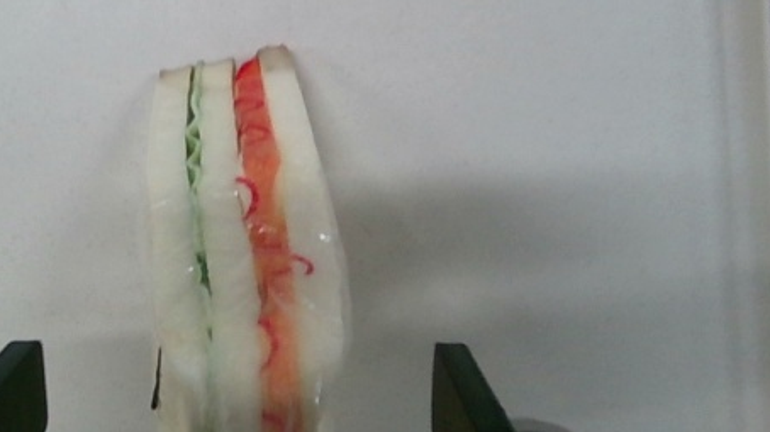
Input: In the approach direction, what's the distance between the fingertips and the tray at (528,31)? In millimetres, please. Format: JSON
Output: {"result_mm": 85}
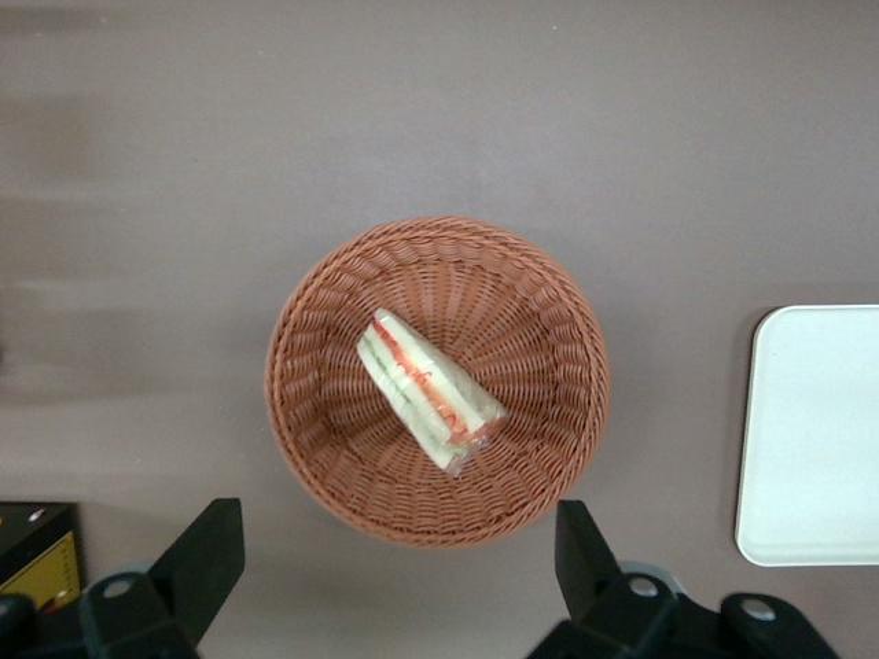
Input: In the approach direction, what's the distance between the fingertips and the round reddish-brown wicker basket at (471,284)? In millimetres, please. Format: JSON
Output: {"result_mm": 325}
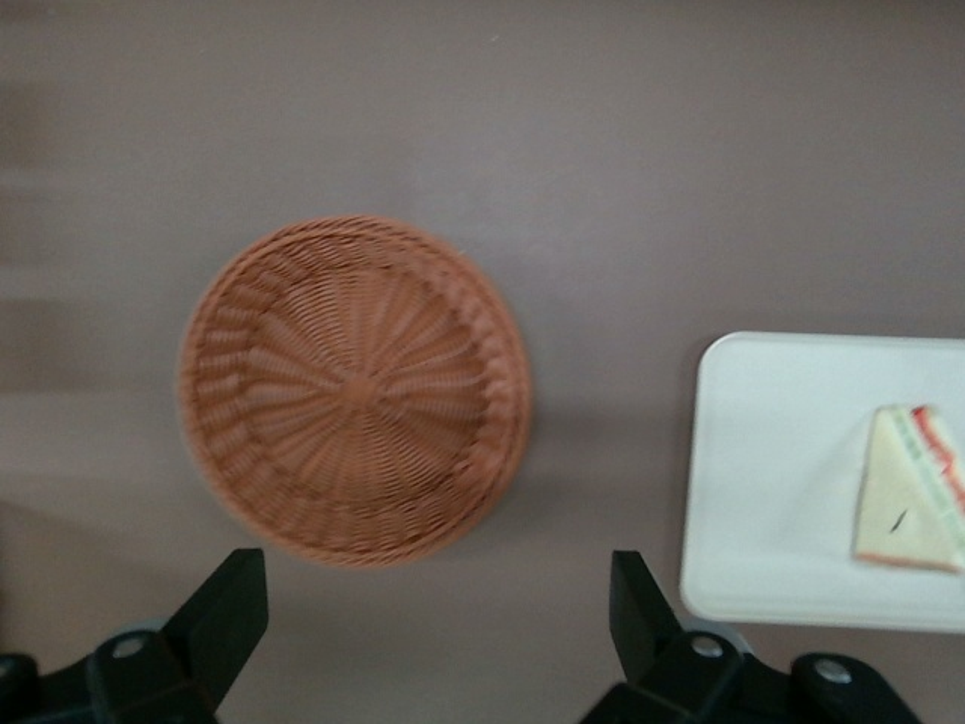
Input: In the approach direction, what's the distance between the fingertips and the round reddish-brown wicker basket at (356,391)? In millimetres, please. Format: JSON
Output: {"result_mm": 356}
